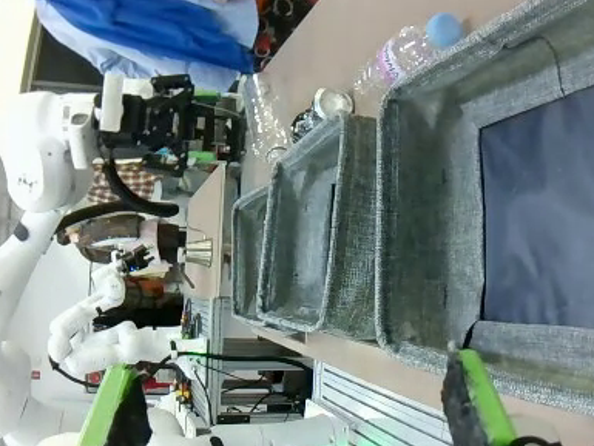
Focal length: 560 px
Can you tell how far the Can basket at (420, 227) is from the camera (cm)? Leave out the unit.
47.2
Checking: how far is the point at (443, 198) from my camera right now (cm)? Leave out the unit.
47.8
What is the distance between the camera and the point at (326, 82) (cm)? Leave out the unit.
86.1
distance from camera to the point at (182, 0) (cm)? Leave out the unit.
127.4
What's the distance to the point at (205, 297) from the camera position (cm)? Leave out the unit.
250.0
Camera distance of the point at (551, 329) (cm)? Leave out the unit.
36.2
